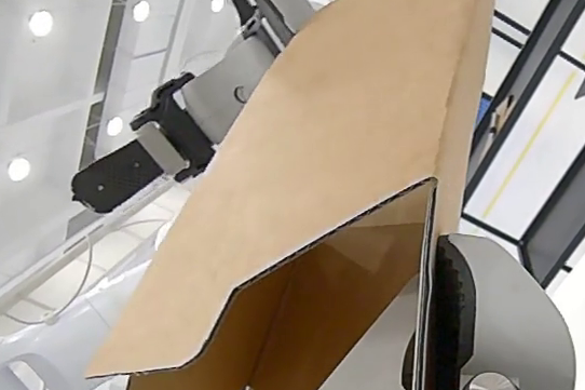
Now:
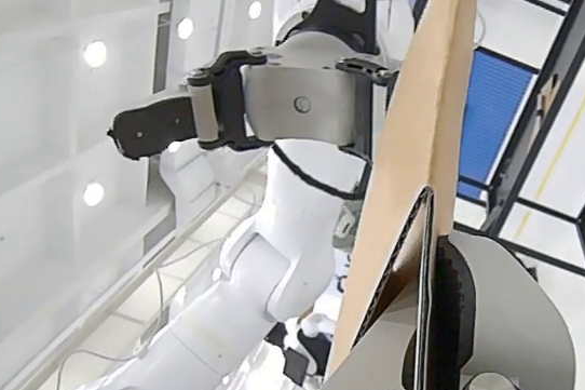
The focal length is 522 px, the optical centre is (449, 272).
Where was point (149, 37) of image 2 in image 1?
[101, 14]
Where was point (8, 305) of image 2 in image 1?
out of view
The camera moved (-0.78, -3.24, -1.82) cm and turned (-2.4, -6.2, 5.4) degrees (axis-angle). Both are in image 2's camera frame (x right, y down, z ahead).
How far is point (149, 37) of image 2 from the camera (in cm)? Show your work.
In image 1: (101, 14)
Lens distortion: too large to triangulate
Estimated depth ≈ 432.7 cm
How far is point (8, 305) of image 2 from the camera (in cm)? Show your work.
In image 1: out of view, so can't triangulate
Estimated depth ≈ 400.2 cm
